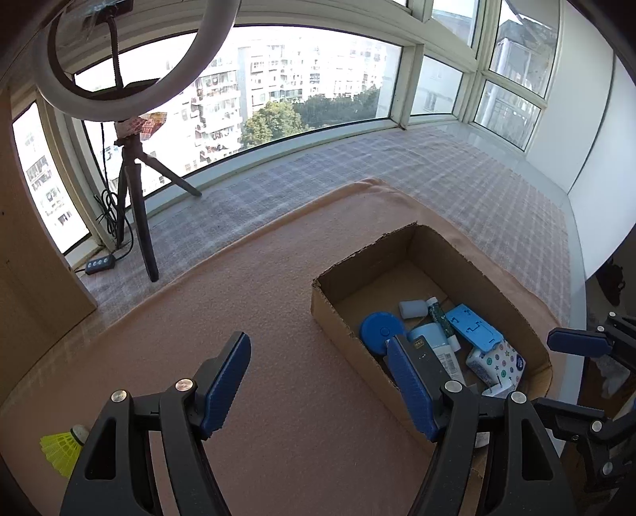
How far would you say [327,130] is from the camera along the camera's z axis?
59.4 centimetres

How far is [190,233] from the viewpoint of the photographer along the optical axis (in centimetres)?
32.8

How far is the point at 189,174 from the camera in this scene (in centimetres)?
42.7

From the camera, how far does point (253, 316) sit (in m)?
0.253

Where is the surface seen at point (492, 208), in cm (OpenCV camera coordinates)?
(40.8, -14.1, 45.4)

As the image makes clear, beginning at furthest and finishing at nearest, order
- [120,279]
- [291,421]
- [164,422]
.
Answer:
[120,279], [291,421], [164,422]

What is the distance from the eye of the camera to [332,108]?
58.5 centimetres

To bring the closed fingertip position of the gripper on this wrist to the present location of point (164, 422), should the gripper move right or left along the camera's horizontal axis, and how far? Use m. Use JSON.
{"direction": "left", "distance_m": 0.045}

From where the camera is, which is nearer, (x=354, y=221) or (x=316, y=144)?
(x=354, y=221)

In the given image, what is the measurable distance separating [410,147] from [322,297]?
0.603 metres

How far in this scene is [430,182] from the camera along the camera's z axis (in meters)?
0.480

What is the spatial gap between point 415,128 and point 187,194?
82.2 centimetres

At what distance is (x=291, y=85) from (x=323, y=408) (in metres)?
0.624

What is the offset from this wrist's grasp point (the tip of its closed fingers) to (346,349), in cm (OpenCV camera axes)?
(2.5, 4.0, 8.6)

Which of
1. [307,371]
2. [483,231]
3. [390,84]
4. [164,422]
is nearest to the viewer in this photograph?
[164,422]

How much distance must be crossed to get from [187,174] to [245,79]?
0.237 m

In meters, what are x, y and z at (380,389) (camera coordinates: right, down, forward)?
(0.055, 0.109, 0.194)

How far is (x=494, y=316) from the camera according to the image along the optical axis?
231 mm

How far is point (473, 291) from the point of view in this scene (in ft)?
0.846

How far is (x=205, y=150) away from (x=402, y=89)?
68.7 cm

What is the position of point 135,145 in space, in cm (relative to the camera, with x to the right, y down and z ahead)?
(-24.6, -16.5, 22.6)

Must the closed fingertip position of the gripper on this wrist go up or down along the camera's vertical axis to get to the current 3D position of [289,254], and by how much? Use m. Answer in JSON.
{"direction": "up", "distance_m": 0.053}

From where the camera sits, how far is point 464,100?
984 millimetres

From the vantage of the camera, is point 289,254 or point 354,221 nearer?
point 289,254

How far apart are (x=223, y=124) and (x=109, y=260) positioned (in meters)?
0.351

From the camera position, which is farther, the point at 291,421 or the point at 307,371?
the point at 307,371

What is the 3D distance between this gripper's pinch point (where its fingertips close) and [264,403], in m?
0.123
